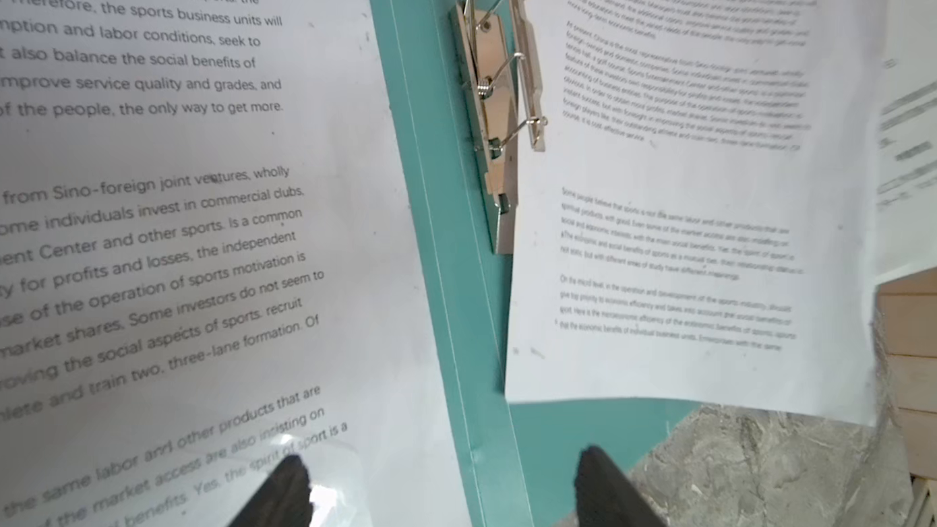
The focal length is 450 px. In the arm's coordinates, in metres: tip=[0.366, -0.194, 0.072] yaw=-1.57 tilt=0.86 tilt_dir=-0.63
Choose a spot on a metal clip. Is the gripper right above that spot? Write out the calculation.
Metal clip: at (497, 80)
Spot straight below the gripper: (333, 425)
Error right in the picture ≈ 0.061 m
Error up in the picture ≈ 0.120 m
Picture right, in the arm's axes = (cos(yaw), sin(yaw)) = (cos(-1.57), sin(-1.57)) = (0.001, -1.000)
Picture up, in the arm's axes = (-sin(yaw), cos(yaw)) = (1.000, 0.001)
Move = error right × picture right + error up × picture up = 0.061 × (0.001, -1.000) + 0.120 × (1.000, 0.001) = (0.120, -0.061) m
Goal = tip + move = (0.366, -0.194) + (0.120, -0.061) = (0.486, -0.255) m
Distance to move = √(0.120² + (-0.061)²) = 0.135 m
Lined up (within 0.02 m)? 0.135 ≥ 0.02, so no
